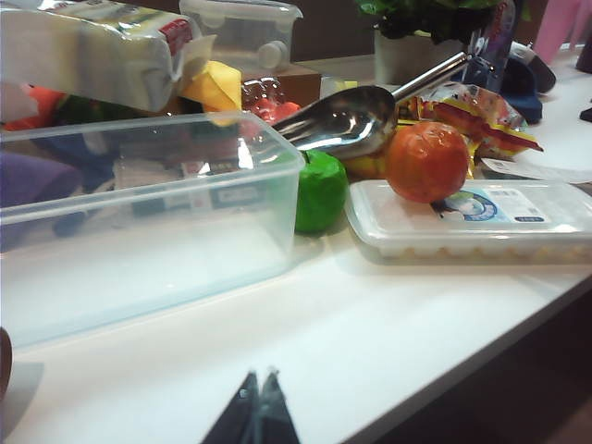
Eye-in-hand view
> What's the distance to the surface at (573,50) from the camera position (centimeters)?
138.1
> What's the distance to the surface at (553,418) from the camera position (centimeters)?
80.4
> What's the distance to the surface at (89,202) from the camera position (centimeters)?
24.6
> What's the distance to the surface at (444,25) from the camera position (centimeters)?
62.0
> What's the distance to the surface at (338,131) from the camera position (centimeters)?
47.2
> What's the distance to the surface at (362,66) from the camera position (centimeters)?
89.3
